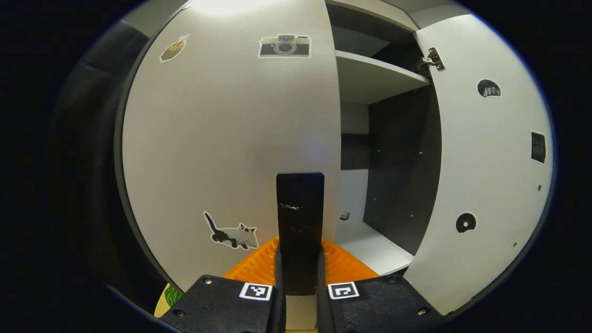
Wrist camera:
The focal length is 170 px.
depth reading for the shelf near (374, 78): 25 centimetres.
closest to lens, the cat sticker near (232, 233) or the point at (354, 80): The cat sticker near (232, 233).
distance from camera to the point at (247, 221): 16 centimetres.
d(the point at (308, 199), the cat sticker near (232, 233)): 10 centimetres.
